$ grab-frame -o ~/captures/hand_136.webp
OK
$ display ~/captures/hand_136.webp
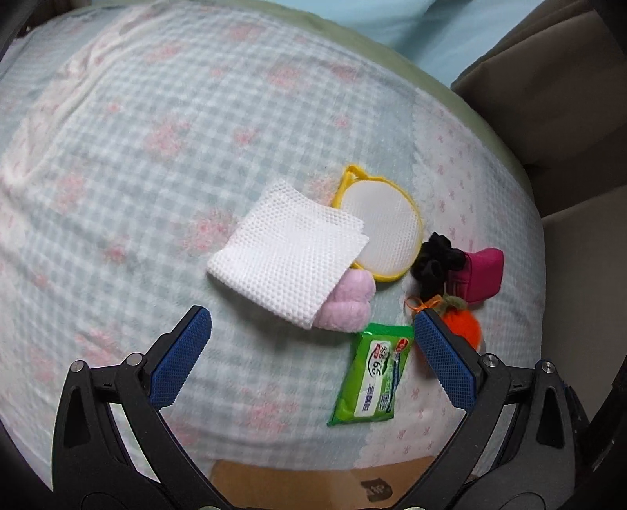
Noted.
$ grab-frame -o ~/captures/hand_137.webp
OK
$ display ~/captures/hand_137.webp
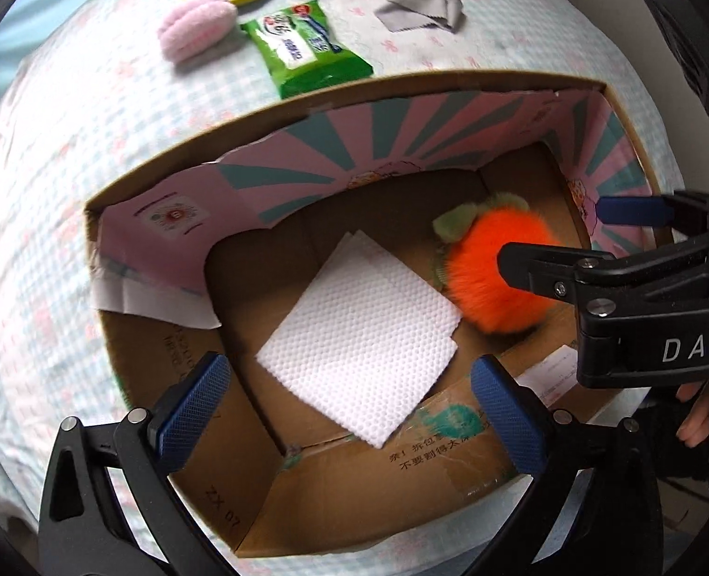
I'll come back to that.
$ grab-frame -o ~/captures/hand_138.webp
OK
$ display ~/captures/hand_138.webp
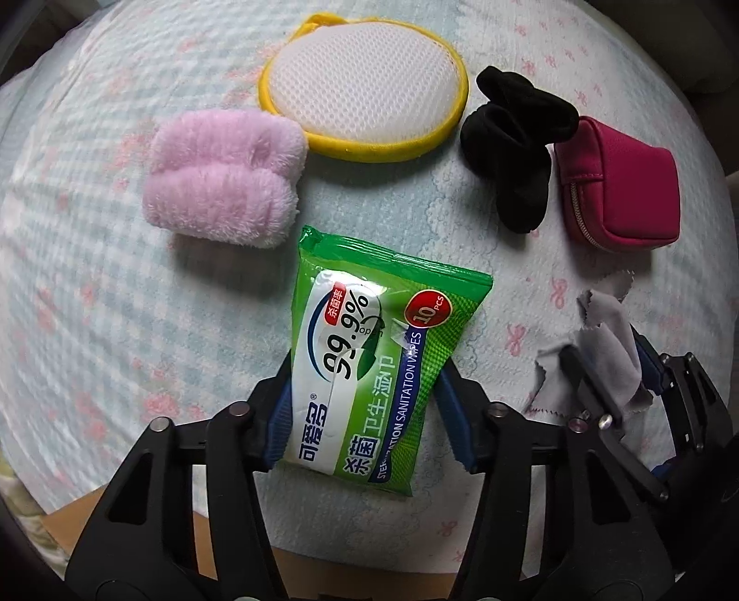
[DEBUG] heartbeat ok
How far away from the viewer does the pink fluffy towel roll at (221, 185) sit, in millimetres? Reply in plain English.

The pink fluffy towel roll at (221, 185) appears at a camera distance of 77 mm.

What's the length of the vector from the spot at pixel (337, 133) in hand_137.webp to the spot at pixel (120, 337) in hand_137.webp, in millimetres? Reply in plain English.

The distance of the spot at pixel (337, 133) in hand_137.webp from the spot at pixel (120, 337) in hand_137.webp is about 121 mm.

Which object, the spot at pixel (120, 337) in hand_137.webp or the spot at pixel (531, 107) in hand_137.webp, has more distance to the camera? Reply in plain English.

Depth comparison of the spot at pixel (120, 337) in hand_137.webp and the spot at pixel (531, 107) in hand_137.webp: the farther is the spot at pixel (531, 107) in hand_137.webp.

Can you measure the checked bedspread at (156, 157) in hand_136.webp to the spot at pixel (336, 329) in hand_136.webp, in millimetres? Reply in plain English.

The checked bedspread at (156, 157) in hand_136.webp and the spot at pixel (336, 329) in hand_136.webp sit about 215 mm from each other.

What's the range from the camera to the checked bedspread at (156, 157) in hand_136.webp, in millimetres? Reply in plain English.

The distance between the lens and the checked bedspread at (156, 157) in hand_136.webp is 178 mm.

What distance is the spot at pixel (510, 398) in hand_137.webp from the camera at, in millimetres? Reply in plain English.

The spot at pixel (510, 398) in hand_137.webp sits 78 mm from the camera.

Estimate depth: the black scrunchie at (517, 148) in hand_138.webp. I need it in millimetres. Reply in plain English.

The black scrunchie at (517, 148) in hand_138.webp sits 91 mm from the camera.

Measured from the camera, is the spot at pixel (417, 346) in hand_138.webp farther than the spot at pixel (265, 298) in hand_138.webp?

no

